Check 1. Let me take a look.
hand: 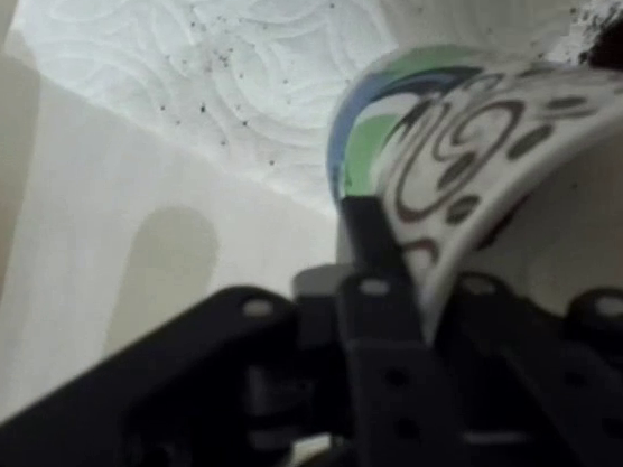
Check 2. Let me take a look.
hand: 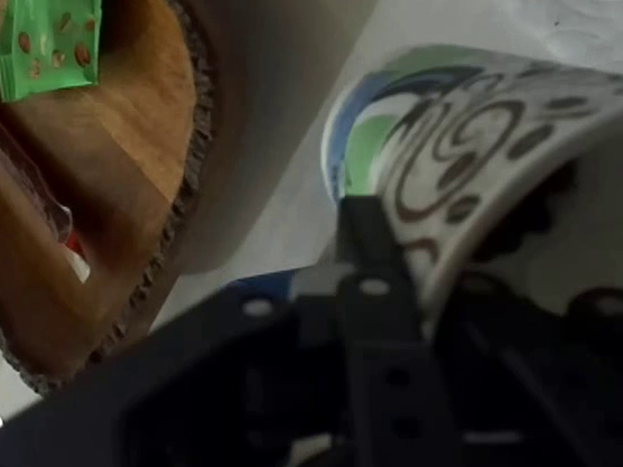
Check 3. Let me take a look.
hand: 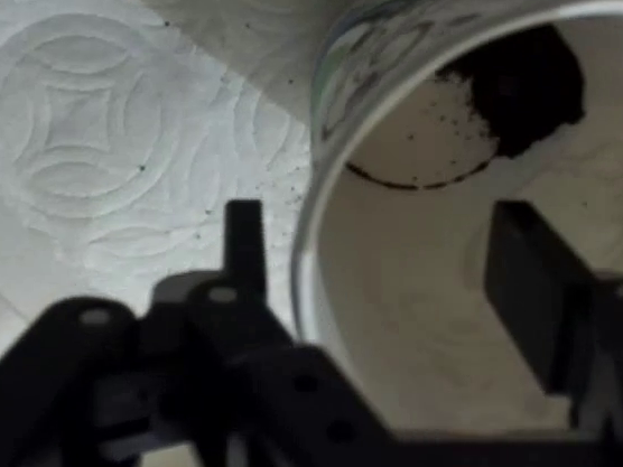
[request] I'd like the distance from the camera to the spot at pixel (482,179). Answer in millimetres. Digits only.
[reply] 233
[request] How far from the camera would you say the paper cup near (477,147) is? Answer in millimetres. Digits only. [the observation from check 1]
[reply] 142
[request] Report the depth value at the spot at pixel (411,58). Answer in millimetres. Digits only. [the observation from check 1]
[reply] 218
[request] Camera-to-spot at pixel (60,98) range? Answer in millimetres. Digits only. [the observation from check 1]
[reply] 253
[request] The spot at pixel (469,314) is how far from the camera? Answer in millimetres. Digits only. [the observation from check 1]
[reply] 125
